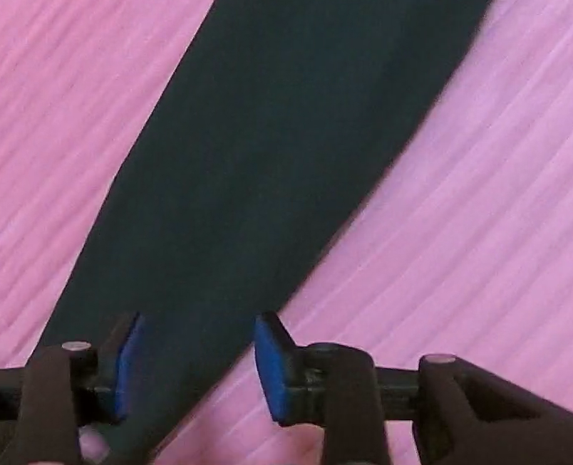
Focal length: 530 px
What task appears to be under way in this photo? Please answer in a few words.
Handling a dark piece of cloth
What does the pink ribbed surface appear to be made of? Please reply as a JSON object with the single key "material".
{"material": "fabric"}
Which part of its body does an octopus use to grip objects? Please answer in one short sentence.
An octopus grips objects with the suckers on its arms.
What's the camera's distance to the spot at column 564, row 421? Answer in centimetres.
7.5
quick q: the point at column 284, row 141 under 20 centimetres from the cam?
no
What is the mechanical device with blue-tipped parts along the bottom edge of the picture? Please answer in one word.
Gripper
